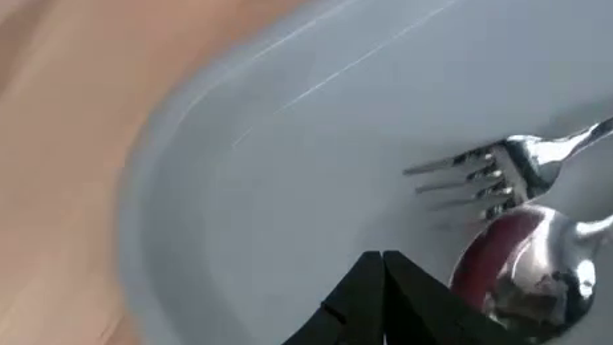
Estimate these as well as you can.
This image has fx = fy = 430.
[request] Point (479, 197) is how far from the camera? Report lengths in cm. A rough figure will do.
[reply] Estimated at 14cm.
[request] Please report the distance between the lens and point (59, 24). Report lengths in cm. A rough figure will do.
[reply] It's about 18cm away.
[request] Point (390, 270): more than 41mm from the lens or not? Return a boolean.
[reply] true
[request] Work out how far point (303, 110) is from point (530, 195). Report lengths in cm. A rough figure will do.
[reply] That's roughly 9cm.
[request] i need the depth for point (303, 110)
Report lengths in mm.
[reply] Around 159mm.
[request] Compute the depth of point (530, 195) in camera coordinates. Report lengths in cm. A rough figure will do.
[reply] Around 14cm.
